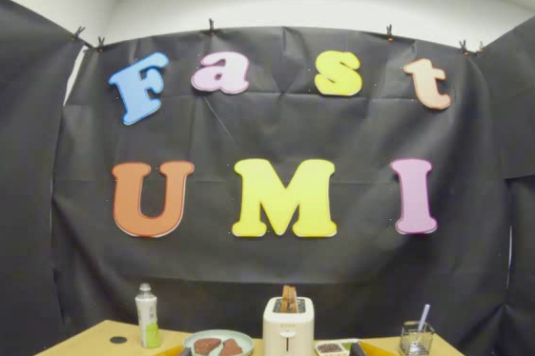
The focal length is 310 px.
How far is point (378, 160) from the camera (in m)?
1.024
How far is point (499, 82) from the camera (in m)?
0.862
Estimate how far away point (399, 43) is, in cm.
106.5
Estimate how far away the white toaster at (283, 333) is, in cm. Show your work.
Physical size: about 12.5 cm
Opposite edges: (262, 333), (314, 333)
Apparent size = 314 - 262 = 52 px
Distance from the camera = focal length * physical size / apparent size = 310 * 12.5 / 52 = 74.5 cm
